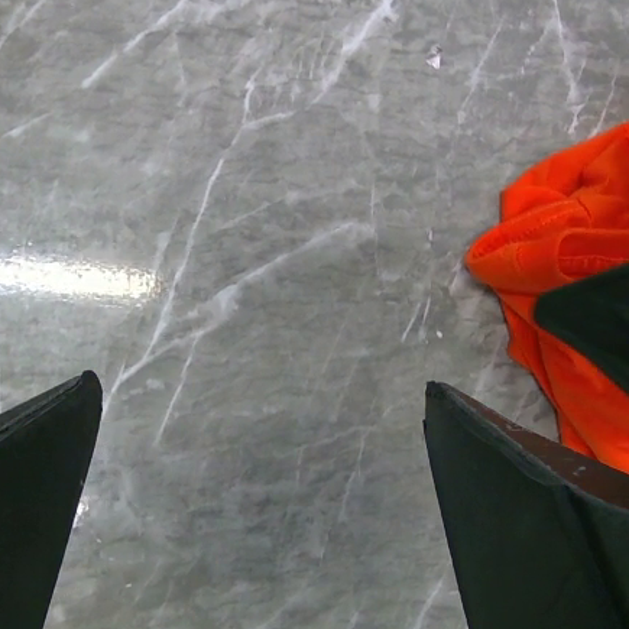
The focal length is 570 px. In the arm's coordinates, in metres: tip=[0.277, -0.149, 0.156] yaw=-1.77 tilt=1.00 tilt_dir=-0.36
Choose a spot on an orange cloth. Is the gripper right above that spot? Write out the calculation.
Orange cloth: at (621, 197)
Spot straight below the gripper: (204, 385)
Offset right in the picture ≈ 0.222 m
Offset up in the picture ≈ 0.105 m
Picture right, in the arm's axes = (cos(yaw), sin(yaw)) = (cos(-1.77), sin(-1.77)) = (-0.198, -0.980)
Picture up, in the arm's axes = (-sin(yaw), cos(yaw)) = (0.980, -0.198)
Move = offset right × picture right + offset up × picture up = 0.222 × (-0.198, -0.980) + 0.105 × (0.980, -0.198) = (0.059, -0.238) m
Target = tip + move = (0.277, -0.149) + (0.059, -0.238) = (0.336, -0.387) m
Length of the move = √(0.059² + (-0.238)²) = 0.245 m
Lined up (within 0.02 m)? 0.245 ≥ 0.02, so no
